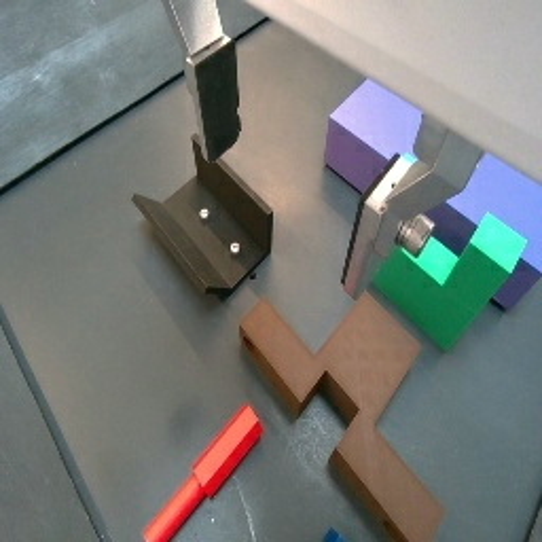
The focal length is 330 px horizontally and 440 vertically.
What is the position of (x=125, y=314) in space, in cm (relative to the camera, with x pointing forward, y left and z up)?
(32.2, 13.6, -3.2)

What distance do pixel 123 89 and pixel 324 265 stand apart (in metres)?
0.332

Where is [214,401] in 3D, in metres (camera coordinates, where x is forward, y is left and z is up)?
(0.286, 0.043, -0.085)

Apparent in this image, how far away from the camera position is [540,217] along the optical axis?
0.996 feet

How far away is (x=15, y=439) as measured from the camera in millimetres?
250

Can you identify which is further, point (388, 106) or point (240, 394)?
point (388, 106)

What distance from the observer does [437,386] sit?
0.292 meters

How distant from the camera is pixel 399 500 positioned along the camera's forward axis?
0.740 ft

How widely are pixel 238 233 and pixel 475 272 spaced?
8.64 inches

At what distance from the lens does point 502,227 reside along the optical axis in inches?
9.43

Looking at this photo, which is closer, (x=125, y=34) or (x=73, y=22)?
(x=73, y=22)

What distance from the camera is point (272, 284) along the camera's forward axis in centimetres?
33.7

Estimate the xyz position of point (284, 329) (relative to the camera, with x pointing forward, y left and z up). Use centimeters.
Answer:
(28.2, -1.7, -3.7)

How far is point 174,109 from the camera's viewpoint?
459 millimetres

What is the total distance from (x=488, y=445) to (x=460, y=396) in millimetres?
33

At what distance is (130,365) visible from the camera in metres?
0.300

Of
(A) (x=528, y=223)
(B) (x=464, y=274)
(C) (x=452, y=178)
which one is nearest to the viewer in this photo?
(C) (x=452, y=178)

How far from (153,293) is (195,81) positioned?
225 millimetres

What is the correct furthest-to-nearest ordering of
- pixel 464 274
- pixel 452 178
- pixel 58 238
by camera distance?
pixel 58 238
pixel 464 274
pixel 452 178

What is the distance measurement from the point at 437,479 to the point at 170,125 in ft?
1.379

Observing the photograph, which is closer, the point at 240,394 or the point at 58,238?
the point at 240,394

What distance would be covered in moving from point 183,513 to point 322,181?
0.974 feet

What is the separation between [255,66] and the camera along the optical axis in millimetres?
502
